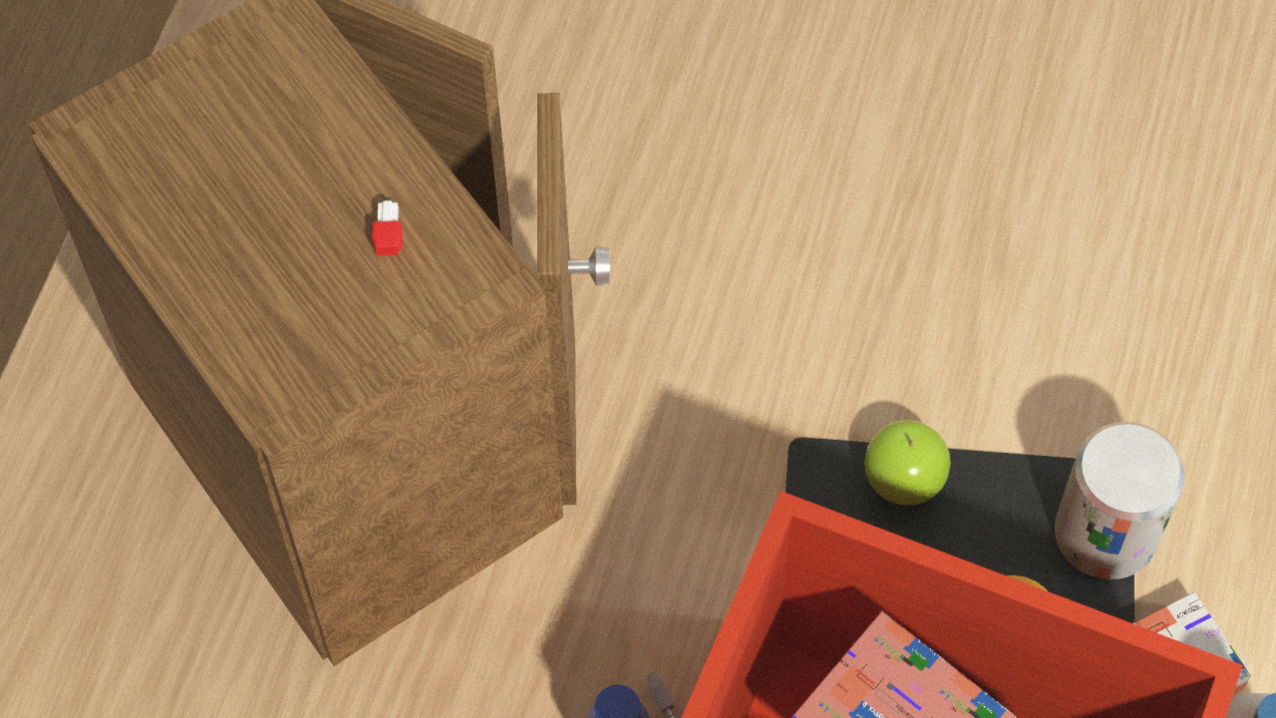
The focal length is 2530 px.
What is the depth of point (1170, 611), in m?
1.749
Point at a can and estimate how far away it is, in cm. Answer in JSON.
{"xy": [1118, 500], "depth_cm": 170.0}
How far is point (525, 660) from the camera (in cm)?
176.8
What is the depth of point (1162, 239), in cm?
192.4
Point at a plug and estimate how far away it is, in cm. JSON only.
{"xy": [387, 230], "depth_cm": 152.3}
